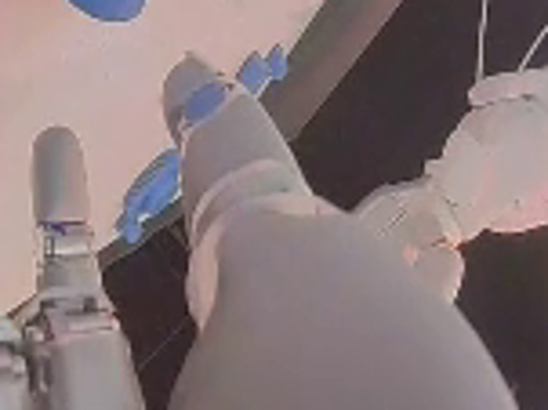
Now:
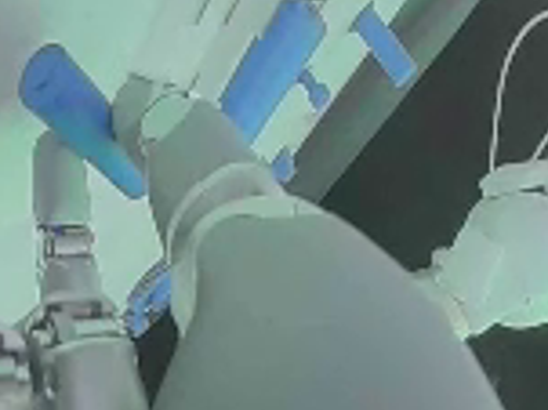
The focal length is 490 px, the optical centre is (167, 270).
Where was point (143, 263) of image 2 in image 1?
[141, 159]
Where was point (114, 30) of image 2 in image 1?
out of view
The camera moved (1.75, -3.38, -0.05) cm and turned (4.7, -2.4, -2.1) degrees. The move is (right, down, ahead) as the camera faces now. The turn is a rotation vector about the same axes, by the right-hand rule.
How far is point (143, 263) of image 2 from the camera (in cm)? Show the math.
Same point in image 1: (141, 159)
Lens distortion: too large to triangulate
Depth ≈ 36.4 cm
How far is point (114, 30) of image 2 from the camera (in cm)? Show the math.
Same point in image 1: out of view, so can't triangulate
Depth ≈ 15.2 cm
